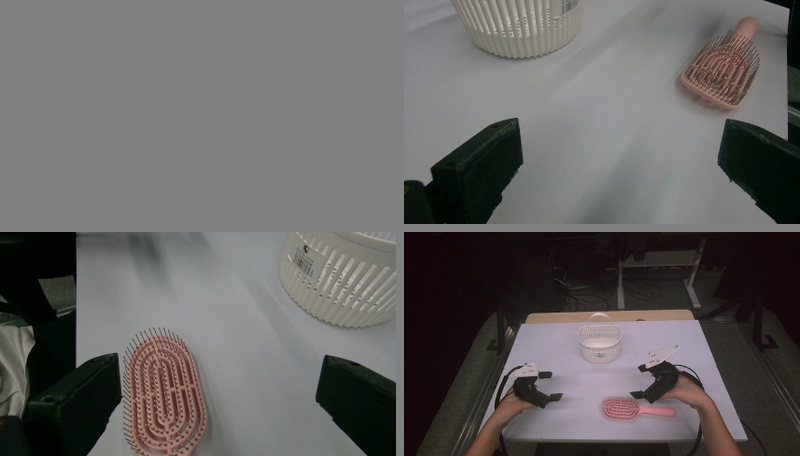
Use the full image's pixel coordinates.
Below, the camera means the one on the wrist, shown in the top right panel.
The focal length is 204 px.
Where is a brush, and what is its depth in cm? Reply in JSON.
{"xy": [724, 70], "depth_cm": 25.1}
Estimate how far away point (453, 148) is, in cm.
16.9
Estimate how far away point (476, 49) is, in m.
0.249
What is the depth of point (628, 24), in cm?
32.4
